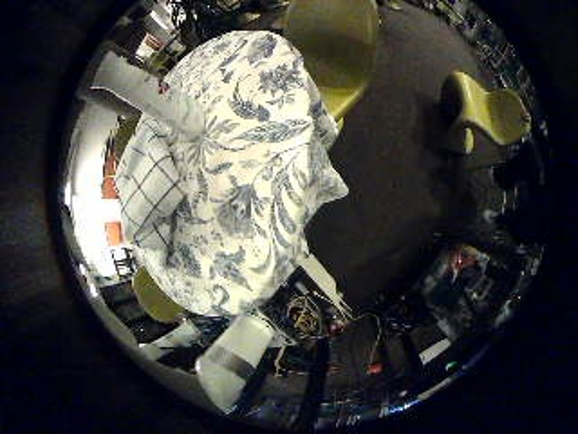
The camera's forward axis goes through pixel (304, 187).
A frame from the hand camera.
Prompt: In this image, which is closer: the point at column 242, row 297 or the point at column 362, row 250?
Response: the point at column 242, row 297

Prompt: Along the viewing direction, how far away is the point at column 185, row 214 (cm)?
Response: approx. 20.7 centimeters

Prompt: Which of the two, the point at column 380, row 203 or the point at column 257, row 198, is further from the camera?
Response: the point at column 380, row 203

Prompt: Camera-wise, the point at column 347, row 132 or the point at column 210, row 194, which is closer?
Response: the point at column 210, row 194

